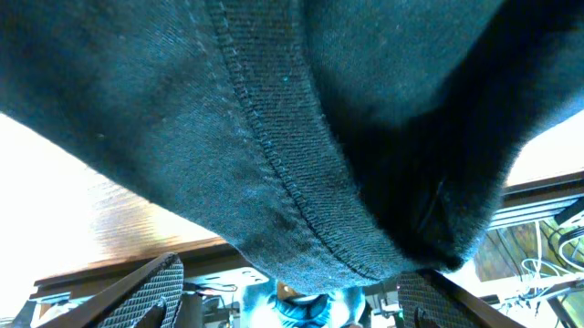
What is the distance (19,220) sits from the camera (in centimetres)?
21.4

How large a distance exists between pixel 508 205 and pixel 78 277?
1.452ft

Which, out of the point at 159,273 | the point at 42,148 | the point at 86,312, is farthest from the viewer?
the point at 42,148

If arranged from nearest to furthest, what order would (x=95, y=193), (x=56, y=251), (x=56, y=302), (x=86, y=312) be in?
(x=86, y=312) < (x=95, y=193) < (x=56, y=251) < (x=56, y=302)

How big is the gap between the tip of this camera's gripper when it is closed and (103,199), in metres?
0.170

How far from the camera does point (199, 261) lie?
0.947ft

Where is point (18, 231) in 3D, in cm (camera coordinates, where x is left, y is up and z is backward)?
(21.4, -5.2, -22.9)

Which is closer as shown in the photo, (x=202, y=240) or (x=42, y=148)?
(x=42, y=148)

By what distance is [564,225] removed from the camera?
0.934 feet

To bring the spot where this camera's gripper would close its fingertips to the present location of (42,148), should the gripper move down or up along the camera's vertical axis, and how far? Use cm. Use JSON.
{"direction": "up", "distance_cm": 4.2}

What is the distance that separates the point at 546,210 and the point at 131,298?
1.122 ft

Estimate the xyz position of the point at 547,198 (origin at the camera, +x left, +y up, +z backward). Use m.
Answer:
(-0.226, -0.030, -0.260)

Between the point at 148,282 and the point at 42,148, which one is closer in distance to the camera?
the point at 148,282

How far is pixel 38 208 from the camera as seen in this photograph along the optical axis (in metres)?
0.203

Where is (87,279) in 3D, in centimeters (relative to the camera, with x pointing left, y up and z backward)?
(21.2, -11.8, -30.1)

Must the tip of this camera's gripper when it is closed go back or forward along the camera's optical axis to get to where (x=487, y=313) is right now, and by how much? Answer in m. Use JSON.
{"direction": "back", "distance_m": 0.035}

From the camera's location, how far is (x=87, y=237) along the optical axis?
0.252 metres

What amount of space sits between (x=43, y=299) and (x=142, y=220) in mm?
208

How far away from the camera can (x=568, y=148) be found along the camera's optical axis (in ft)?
0.714

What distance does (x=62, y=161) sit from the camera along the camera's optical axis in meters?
0.165

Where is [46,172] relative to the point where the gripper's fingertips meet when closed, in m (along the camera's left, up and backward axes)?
(0.143, 0.029, -0.076)

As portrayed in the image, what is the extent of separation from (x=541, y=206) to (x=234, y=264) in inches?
11.36

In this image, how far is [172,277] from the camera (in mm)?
90

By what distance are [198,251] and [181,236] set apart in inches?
1.54

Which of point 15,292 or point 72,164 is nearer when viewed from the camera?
point 72,164

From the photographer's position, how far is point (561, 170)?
246mm

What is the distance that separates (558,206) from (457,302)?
29.1cm
